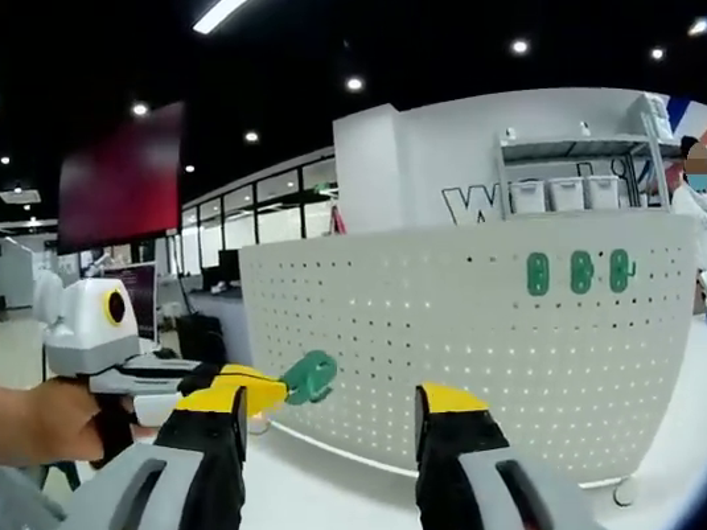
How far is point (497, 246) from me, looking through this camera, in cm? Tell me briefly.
Estimated at 26.8 cm.
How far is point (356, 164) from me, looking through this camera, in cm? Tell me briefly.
Estimated at 275.5 cm.
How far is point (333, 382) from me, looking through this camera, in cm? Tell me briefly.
Estimated at 40.1 cm.
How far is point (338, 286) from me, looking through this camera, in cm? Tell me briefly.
Estimated at 37.8 cm.
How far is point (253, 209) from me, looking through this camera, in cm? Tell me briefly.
Estimated at 467.6 cm.
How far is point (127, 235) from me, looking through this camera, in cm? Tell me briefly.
Estimated at 53.7 cm.
